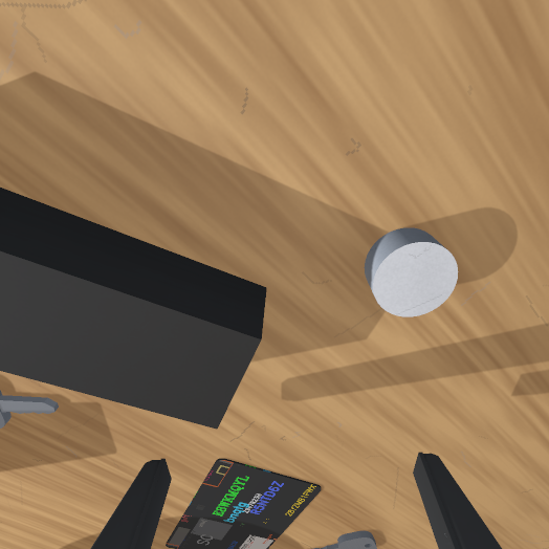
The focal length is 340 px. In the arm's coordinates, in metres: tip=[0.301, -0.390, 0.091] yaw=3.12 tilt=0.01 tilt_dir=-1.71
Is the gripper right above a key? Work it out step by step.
Key: pixel (346, 546)
Spot straight below the gripper: (291, 407)
Offset right in the picture ≈ 0.029 m
Offset up in the picture ≈ -0.106 m
Picture right, in the arm's axes = (cos(yaw), sin(yaw)) = (cos(3.12), sin(3.12)) = (-1.000, 0.022)
Picture up, in the arm's axes = (-sin(yaw), cos(yaw)) = (-0.022, -1.000)
Move = offset right × picture right + offset up × picture up = 0.029 × (-1.000, 0.022) + (-0.106) × (-0.022, -1.000) = (-0.027, 0.107) m
Goal = tip + move = (0.301, -0.390) + (-0.027, 0.107) = (0.274, -0.283) m
Distance to move = √((-0.027)² + 0.107²) = 0.110 m
Lined up (within 0.02 m)? 0.110 ≥ 0.02, so no
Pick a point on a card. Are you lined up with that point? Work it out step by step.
Card: pixel (240, 511)
Spot straight below the gripper: (291, 407)
Offset right in the picture ≈ -0.027 m
Offset up in the picture ≈ -0.074 m
Picture right, in the arm's axes = (cos(yaw), sin(yaw)) = (cos(3.12), sin(3.12)) = (-1.000, 0.022)
Picture up, in the arm's axes = (-sin(yaw), cos(yaw)) = (-0.022, -1.000)
Move = offset right × picture right + offset up × picture up = -0.027 × (-1.000, 0.022) + (-0.074) × (-0.022, -1.000) = (0.029, 0.073) m
Goal = tip + move = (0.301, -0.390) + (0.029, 0.073) = (0.330, -0.317) m
Distance to move = √(0.029² + 0.073²) = 0.079 m
Lined up (within 0.02 m)? 0.079 ≥ 0.02, so no
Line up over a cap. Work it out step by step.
Cap: pixel (410, 272)
Spot straight below the gripper: (291, 407)
Offset right in the picture ≈ 0.034 m
Offset up in the picture ≈ 0.066 m
Picture right, in the arm's axes = (cos(yaw), sin(yaw)) = (cos(3.12), sin(3.12)) = (-1.000, 0.022)
Picture up, in the arm's axes = (-sin(yaw), cos(yaw)) = (-0.022, -1.000)
Move = offset right × picture right + offset up × picture up = 0.034 × (-1.000, 0.022) + 0.066 × (-0.022, -1.000) = (-0.035, -0.065) m
Goal = tip + move = (0.301, -0.390) + (-0.035, -0.065) = (0.266, -0.455) m
Distance to move = √((-0.035)² + (-0.065)²) = 0.074 m
Lined up to begin with (within 0.02 m)? 0.074 ≥ 0.02, so no
